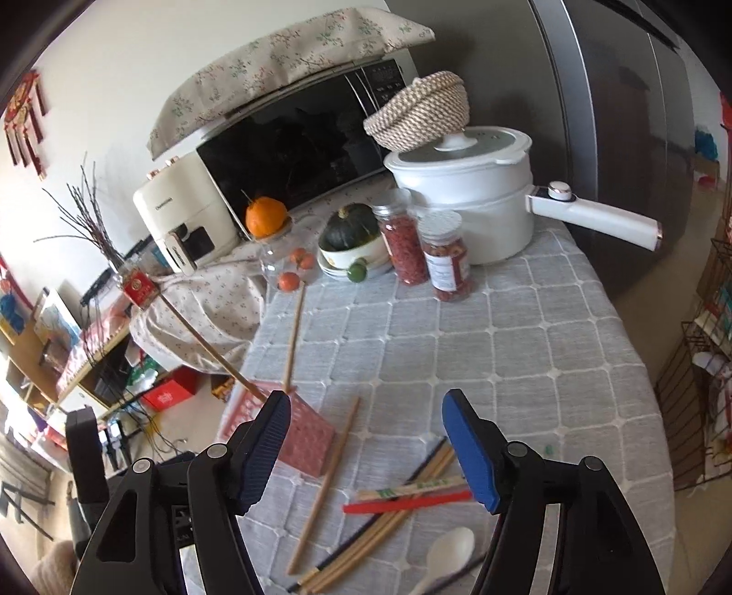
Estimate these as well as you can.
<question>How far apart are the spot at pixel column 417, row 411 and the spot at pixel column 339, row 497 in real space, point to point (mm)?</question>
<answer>~129 mm</answer>
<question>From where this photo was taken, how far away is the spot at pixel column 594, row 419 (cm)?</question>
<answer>~20.7 cm</answer>
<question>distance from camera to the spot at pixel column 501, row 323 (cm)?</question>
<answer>~33.5 cm</answer>
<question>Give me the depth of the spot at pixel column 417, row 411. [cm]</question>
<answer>~30.2 cm</answer>
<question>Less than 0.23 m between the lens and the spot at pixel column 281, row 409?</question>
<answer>yes</answer>
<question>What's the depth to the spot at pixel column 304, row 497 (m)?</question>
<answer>~0.270 m</answer>
